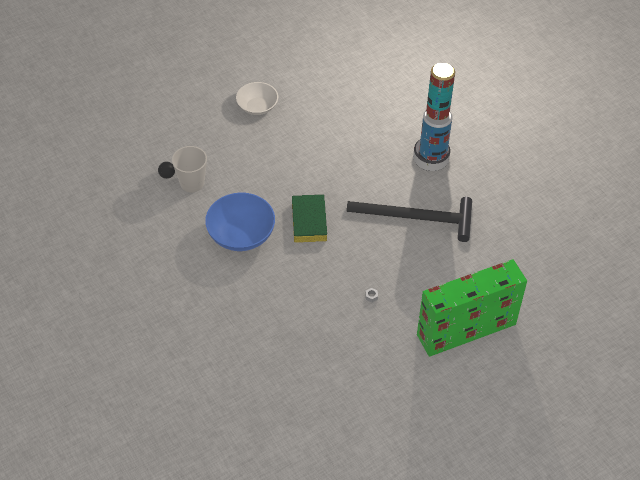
Q1. Say the depth of the box @ (470, 307).
Options: 163 cm | 238 cm
A1. 238 cm

Q2. Range to the hammer @ (421, 214)?
Options: 267 cm | 133 cm | 189 cm | 94 cm
A2. 267 cm

Q3. what is distance of the bowl @ (240, 221) to the camera
Options: 268 cm | 420 cm | 658 cm | 1031 cm
A3. 268 cm

